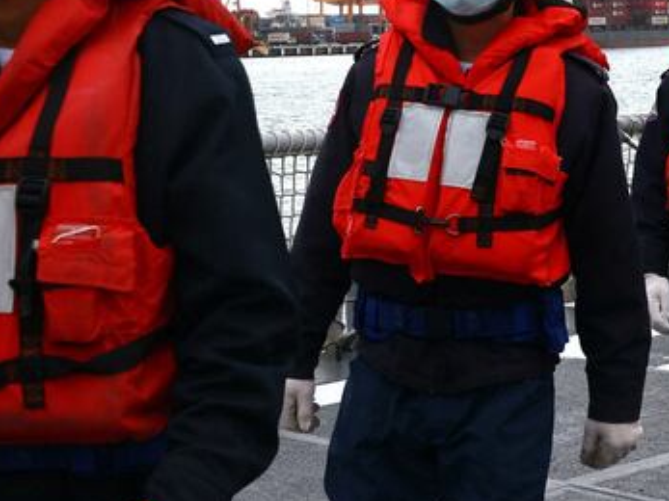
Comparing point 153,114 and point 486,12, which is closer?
point 153,114

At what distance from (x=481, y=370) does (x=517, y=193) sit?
415 millimetres

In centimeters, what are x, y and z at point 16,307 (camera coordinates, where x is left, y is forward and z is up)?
(46, 255, -8)

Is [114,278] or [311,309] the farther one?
[311,309]

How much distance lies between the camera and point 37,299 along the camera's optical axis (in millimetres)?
2542

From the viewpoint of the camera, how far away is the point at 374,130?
4135mm

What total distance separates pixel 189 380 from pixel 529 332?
1.60 m

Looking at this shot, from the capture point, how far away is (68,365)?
2.53 meters

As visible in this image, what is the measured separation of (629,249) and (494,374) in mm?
436

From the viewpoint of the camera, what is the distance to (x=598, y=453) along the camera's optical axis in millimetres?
4090

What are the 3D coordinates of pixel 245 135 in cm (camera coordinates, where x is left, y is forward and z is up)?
(13, 262, 17)

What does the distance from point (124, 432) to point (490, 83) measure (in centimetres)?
174

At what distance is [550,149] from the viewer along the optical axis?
156 inches

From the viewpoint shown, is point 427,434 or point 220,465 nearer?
point 220,465

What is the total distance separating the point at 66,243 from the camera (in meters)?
2.50

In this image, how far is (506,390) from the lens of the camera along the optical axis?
399cm

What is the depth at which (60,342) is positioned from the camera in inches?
99.8

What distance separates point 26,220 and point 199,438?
16.0 inches

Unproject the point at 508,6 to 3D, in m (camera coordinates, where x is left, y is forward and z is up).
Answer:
(-0.42, 4.16, 0.59)

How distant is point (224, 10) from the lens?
273 centimetres

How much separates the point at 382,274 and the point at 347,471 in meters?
0.47
